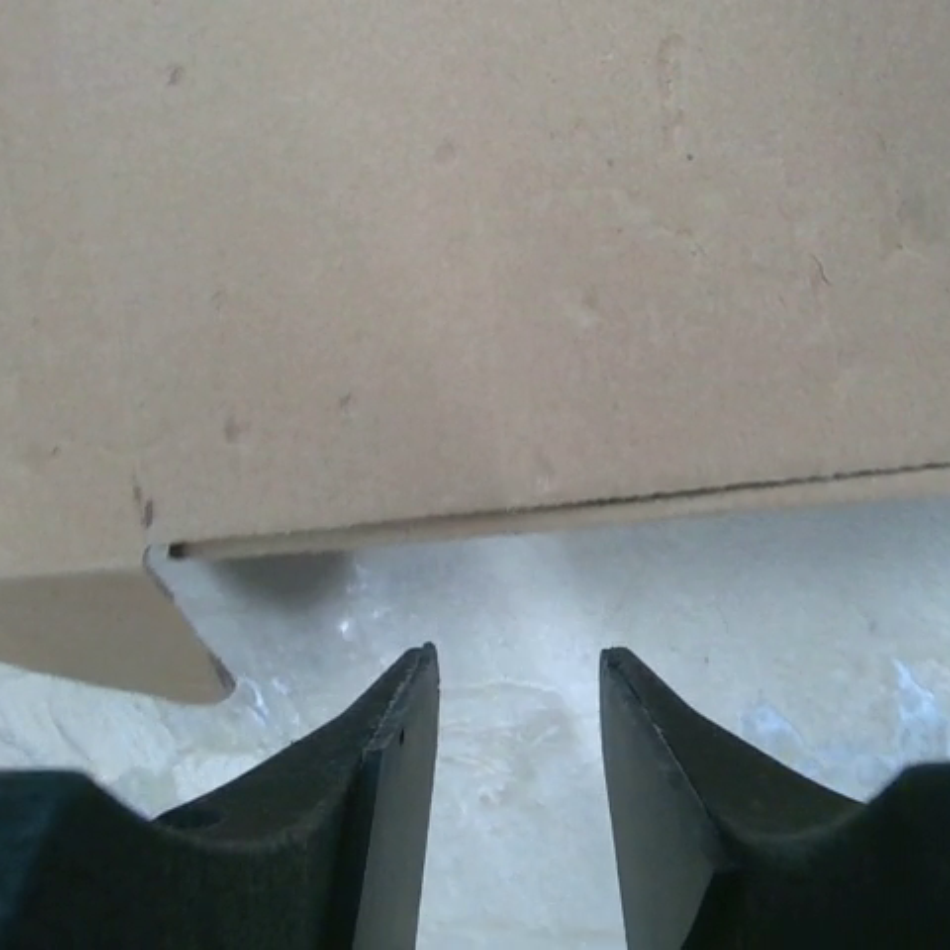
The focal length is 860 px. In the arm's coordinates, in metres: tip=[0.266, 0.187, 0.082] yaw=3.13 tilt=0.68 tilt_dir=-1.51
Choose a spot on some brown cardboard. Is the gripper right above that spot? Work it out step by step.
Brown cardboard: at (266, 276)
Spot straight below the gripper: (538, 554)
Offset right in the picture ≈ -0.043 m
Offset up in the picture ≈ 0.063 m
Picture right, in the arm's axes = (cos(yaw), sin(yaw)) = (cos(3.13), sin(3.13)) = (-1.000, 0.012)
Picture up, in the arm's axes = (-sin(yaw), cos(yaw)) = (-0.012, -1.000)
Move = offset right * picture right + offset up * picture up = -0.043 * (-1.000, 0.012) + 0.063 * (-0.012, -1.000) = (0.042, -0.064) m
New position = tip + move = (0.266, 0.187) + (0.042, -0.064) = (0.308, 0.123) m
Distance to move = sqrt(0.042^2 + (-0.064)^2) = 0.077 m
Lined up (within 0.02 m)? 0.077 >= 0.02, so no
